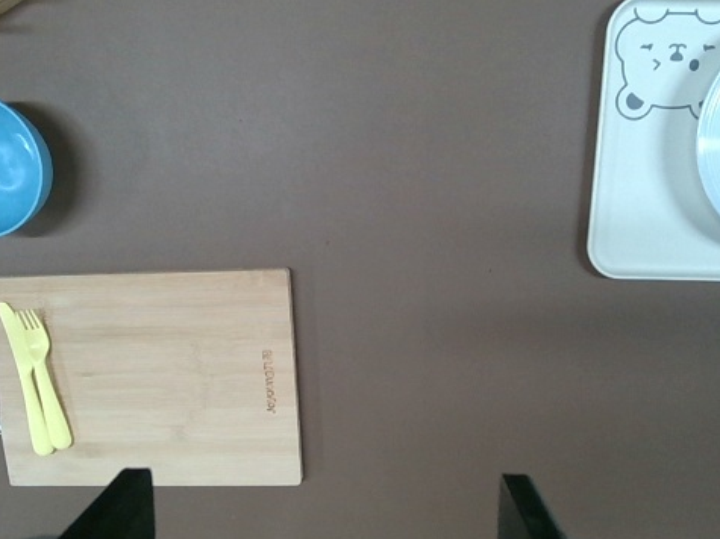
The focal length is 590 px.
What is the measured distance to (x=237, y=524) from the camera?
0.66 meters

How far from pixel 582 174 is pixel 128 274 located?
467mm

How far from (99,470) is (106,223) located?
0.895 feet

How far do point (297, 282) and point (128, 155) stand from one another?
21.2 cm

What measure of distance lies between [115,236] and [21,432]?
24.6 cm

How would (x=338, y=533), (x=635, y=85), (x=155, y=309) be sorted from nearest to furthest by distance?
(x=635, y=85) → (x=155, y=309) → (x=338, y=533)

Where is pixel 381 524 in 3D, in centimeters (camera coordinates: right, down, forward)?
(2.4, 28.6, 64.8)

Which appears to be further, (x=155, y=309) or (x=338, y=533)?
(x=338, y=533)

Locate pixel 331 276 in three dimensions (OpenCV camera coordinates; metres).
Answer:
(-0.029, 0.007, 0.602)

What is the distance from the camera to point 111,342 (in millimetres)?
614

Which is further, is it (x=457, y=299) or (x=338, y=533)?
(x=338, y=533)

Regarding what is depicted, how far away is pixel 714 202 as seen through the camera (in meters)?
0.57

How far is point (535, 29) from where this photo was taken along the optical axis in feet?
1.82

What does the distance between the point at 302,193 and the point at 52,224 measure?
263 millimetres

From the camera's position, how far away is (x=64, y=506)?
2.167 ft

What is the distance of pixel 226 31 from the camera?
567 mm

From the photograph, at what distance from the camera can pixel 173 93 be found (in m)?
0.58

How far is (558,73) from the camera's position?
0.56m

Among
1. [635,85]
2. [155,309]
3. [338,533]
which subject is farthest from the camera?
[338,533]

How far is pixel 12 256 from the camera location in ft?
2.02

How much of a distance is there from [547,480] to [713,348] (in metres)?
0.22

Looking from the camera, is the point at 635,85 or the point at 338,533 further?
the point at 338,533

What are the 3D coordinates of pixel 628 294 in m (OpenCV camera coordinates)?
(0.272, 0.025, 0.592)
